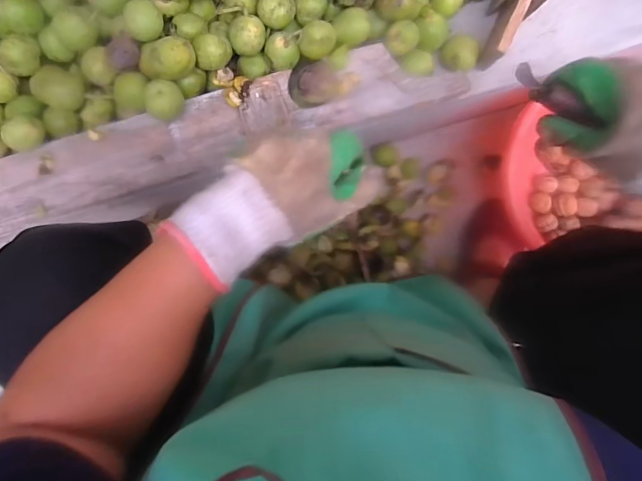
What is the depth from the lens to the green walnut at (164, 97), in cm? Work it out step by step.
Edge pixels: (164, 79), (164, 121)
Actual size across the line of sight ~ 4.7 cm
Size in pixels = 121 - 79 = 42 px
Focal length ~ 430 px
Depth = focal length * actual size / size in pixels = 430 * 4.7 / 42 = 48.1 cm
